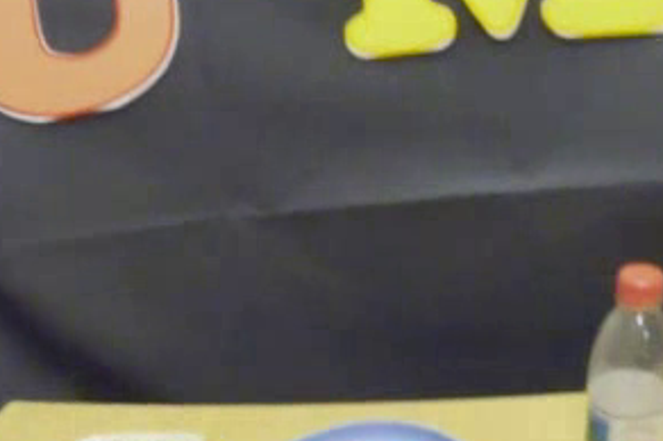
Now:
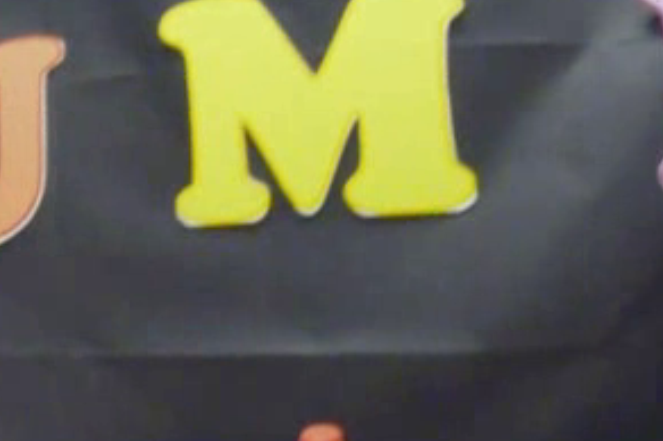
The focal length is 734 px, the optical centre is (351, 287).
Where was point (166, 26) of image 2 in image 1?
out of view
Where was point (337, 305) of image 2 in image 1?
[536, 137]
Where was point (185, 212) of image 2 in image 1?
[357, 42]
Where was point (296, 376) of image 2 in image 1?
[493, 217]
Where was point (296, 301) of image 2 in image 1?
[490, 135]
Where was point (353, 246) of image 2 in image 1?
[547, 76]
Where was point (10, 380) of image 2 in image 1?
[157, 258]
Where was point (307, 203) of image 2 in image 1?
[500, 25]
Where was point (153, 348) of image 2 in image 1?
[332, 204]
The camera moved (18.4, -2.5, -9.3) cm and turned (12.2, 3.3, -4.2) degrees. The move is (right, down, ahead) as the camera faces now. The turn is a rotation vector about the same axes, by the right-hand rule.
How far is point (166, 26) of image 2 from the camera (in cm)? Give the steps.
Match in image 1: out of view, so can't triangulate
Depth by eye ≈ 83.8 cm
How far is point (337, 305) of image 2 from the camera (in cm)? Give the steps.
Match in image 1: (536, 137)
Lens distortion: too large to triangulate
Depth by eye ≈ 87.1 cm
